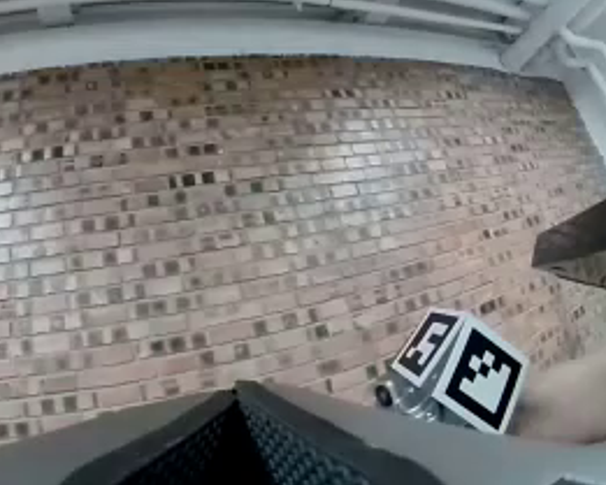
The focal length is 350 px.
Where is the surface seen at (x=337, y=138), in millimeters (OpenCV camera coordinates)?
(155, -441, 1455)

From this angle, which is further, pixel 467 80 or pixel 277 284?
pixel 467 80

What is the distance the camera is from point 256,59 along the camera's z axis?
1448mm

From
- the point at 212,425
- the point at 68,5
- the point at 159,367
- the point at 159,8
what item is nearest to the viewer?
the point at 212,425

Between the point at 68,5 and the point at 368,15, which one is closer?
the point at 68,5

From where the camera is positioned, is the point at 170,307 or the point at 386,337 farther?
the point at 386,337

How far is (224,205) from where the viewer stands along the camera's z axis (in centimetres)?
119.2

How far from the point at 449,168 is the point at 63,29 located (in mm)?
1907

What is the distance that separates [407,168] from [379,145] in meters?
0.16

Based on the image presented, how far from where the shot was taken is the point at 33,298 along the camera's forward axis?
2.892 feet

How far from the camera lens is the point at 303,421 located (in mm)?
89

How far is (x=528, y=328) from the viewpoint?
1.54 metres

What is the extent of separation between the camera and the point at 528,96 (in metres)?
2.19

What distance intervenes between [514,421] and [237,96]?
1.51m

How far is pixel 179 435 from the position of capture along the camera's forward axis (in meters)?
0.08

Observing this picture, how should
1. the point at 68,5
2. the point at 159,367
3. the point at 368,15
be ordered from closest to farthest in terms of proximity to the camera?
the point at 159,367 → the point at 68,5 → the point at 368,15

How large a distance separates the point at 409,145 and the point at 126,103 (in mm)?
1255

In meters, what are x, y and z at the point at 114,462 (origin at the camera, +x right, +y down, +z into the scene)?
(-0.039, 0.049, 0.063)

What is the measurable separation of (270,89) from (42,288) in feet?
3.87

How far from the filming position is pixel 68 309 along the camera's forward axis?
0.92 m

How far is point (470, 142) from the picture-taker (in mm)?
1762

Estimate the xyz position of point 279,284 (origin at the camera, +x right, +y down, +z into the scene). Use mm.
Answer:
(-76, 142, 1182)

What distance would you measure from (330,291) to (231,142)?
66.4cm
